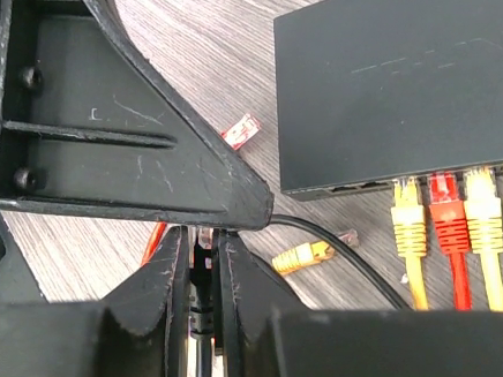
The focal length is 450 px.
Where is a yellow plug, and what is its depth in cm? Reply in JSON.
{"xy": [303, 255], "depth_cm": 22.1}
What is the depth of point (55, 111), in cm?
13.5
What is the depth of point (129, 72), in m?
0.135
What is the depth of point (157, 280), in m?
0.100
